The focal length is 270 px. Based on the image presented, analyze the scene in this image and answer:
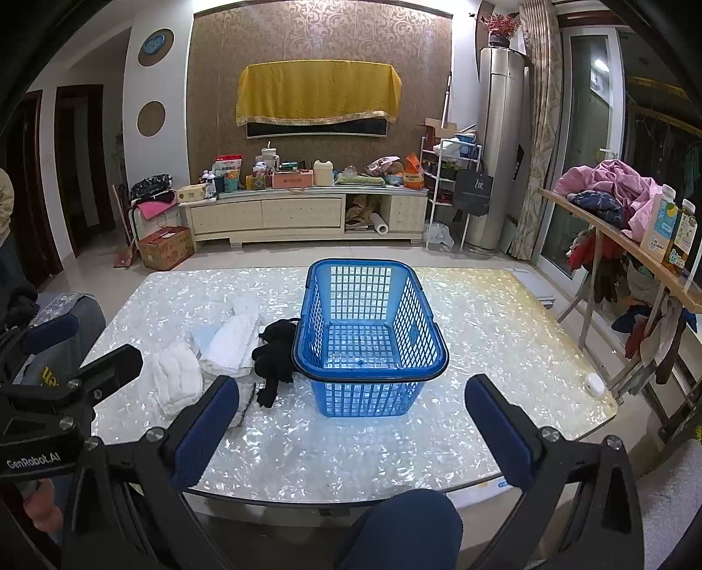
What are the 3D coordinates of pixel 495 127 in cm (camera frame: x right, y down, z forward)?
(104.9, -126.3, 147.8)

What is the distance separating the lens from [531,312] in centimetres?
60.7

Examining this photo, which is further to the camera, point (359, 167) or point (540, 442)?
point (359, 167)

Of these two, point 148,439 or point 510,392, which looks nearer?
point 148,439

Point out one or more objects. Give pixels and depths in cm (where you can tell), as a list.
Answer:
- empty blue mesh basket (371, 333)
- white folded cloth (233, 338): 44.5 cm
- cluttered TV cabinet (303, 211): 175.0 cm
- pearly white table (483, 316): 58.9 cm

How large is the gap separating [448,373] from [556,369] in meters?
0.269

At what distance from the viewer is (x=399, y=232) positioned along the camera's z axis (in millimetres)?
1942

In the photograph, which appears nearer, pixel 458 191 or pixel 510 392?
pixel 510 392

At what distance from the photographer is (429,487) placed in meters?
0.281

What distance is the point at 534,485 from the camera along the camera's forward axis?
0.047 meters

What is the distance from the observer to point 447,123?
5.615 ft

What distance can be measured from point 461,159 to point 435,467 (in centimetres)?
187.8

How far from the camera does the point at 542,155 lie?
143.0 cm

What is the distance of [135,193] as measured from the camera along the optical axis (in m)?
1.478

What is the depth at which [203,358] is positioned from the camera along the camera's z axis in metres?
0.408

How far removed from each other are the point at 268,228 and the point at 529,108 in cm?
224.7

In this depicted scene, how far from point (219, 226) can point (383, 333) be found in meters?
1.663

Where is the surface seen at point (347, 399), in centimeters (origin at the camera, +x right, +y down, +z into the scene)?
(-0.7, 12.8, 32.7)
